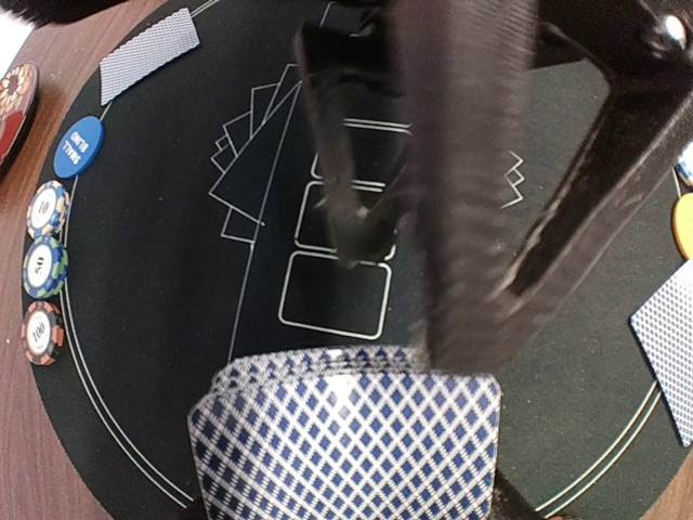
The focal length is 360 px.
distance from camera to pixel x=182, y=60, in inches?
about 8.0 in

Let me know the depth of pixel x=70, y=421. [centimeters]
about 15.6 cm

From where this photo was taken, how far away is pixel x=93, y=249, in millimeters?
about 178 mm

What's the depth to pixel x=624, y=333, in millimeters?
about 143 mm

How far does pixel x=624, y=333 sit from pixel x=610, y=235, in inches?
about 5.3 in

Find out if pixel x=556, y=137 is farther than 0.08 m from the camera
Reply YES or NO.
YES

